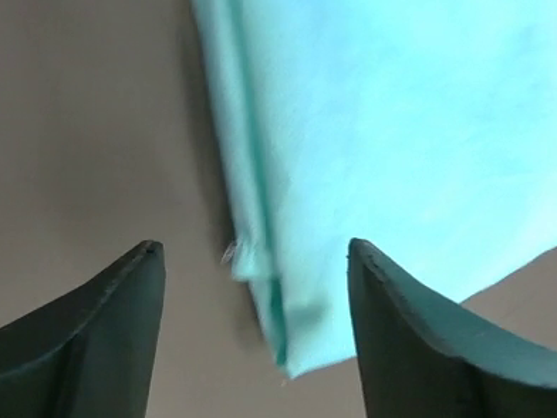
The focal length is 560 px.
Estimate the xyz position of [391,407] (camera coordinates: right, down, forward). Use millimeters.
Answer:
(20, 36, 103)

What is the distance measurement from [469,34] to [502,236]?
8.1 cm

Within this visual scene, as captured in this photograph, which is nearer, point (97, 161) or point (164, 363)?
point (97, 161)

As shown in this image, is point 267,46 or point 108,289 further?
point 267,46

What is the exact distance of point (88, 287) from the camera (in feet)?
0.346

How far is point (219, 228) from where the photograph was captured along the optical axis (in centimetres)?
20.3

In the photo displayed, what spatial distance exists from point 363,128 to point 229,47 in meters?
0.056

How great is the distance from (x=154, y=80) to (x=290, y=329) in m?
0.100

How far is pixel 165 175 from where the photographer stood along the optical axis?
187mm

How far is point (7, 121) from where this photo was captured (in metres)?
0.157

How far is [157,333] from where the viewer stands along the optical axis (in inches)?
5.50

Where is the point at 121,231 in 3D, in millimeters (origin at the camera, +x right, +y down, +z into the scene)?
(-53, 7, 184)

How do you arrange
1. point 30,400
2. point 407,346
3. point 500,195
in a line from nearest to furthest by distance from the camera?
point 30,400 < point 407,346 < point 500,195

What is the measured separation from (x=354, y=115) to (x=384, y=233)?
4.3 cm

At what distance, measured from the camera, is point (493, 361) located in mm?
72

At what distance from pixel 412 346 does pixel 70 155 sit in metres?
0.123

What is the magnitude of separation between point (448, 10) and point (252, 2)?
8.3 centimetres

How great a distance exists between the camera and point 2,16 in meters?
0.149

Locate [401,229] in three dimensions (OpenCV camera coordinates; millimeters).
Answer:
(44, 7, 204)

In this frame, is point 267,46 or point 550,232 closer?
point 267,46

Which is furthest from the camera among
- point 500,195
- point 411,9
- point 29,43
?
point 500,195

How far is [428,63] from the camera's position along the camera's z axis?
0.678ft

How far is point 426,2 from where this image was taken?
0.203 meters
